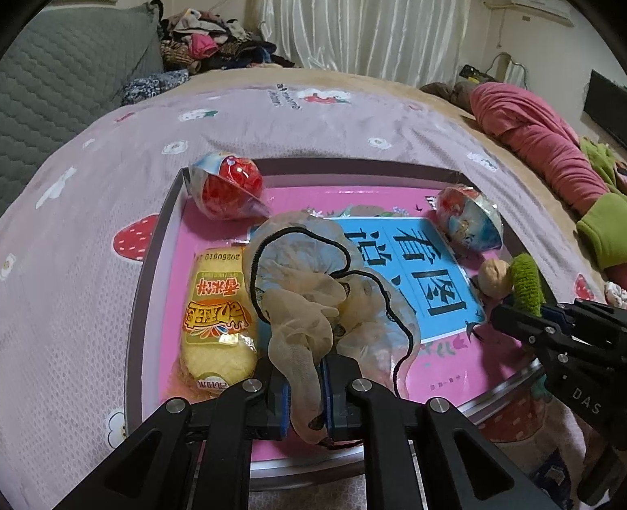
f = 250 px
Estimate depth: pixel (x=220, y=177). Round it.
Roughly 16 centimetres from the viewpoint.
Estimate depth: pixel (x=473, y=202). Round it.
Roughly 17 centimetres from the viewpoint.
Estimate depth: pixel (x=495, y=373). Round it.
Roughly 12 centimetres from the viewpoint.
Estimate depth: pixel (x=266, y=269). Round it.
Roughly 9 centimetres from the viewpoint.
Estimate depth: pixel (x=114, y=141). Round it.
Roughly 29 centimetres from the viewpoint.
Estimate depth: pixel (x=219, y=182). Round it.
Roughly 16 centimetres from the viewpoint.
